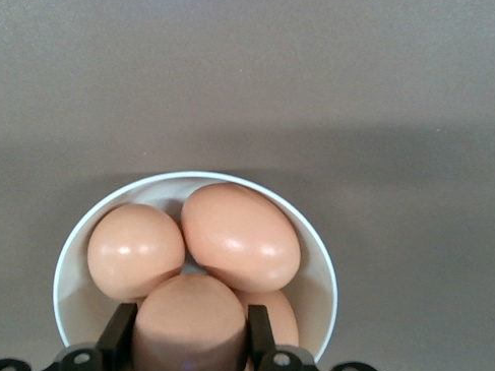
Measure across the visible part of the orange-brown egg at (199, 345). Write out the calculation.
Physical size: about 3.8 cm
Opposite edges: (132, 345), (245, 345)
Apparent size = 245 - 132 = 113 px
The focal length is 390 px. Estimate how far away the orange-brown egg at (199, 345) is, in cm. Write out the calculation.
Depth = focal length * physical size / apparent size = 390 * 3.8 / 113 = 13.1 cm
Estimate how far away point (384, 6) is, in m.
0.18
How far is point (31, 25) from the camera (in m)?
0.18
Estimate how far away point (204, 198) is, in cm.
16.2
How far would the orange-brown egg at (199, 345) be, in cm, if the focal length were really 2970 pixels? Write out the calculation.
Depth = focal length * physical size / apparent size = 2970 * 3.8 / 113 = 99.9 cm
